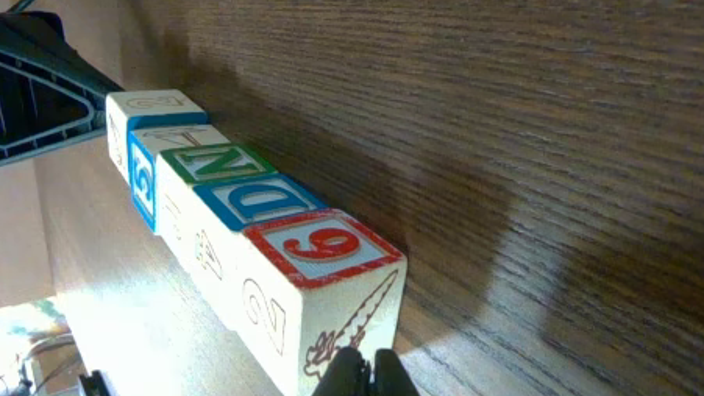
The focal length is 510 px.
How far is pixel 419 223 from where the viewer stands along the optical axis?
115 mm

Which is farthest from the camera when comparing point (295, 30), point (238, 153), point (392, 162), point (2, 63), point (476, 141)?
point (2, 63)

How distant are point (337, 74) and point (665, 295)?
8.9cm

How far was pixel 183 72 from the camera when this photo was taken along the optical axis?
218mm

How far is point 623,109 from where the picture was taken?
0.246 feet

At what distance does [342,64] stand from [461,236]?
0.054 m

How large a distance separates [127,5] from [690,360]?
290mm

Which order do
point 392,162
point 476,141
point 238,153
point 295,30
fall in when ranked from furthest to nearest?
point 238,153 → point 295,30 → point 392,162 → point 476,141

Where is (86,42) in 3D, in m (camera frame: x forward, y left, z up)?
(0.365, 0.191, 0.112)

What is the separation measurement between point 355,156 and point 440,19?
1.67 inches

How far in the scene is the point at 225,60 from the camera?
0.183 m

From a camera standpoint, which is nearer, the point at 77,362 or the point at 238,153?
the point at 238,153

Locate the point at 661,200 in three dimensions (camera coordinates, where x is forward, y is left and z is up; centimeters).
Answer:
(7.3, -4.5, 0.0)

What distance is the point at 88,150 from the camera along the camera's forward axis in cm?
41.6

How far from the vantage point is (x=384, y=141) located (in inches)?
4.73

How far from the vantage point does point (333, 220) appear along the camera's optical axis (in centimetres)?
13.2

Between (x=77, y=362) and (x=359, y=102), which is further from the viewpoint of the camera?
(x=77, y=362)

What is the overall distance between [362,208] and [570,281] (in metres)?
0.058

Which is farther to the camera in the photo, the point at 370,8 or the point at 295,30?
the point at 295,30

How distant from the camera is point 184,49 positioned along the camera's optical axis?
0.214 m

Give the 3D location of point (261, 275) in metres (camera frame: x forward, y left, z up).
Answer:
(0.115, 0.020, -0.017)

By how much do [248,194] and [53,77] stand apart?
135 mm

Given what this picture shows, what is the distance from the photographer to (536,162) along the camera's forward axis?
88 mm
